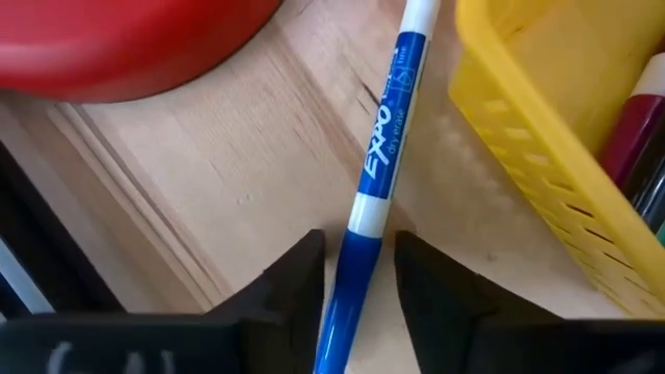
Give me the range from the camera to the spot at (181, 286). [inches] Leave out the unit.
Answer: 3.9
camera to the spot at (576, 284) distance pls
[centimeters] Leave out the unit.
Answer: 9.8
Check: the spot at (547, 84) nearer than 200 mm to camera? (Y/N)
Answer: Y
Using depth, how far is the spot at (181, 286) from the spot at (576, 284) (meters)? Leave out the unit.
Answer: 0.117
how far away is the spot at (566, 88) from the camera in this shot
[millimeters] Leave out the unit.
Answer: 93
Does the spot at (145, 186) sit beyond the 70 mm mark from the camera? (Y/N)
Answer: Y
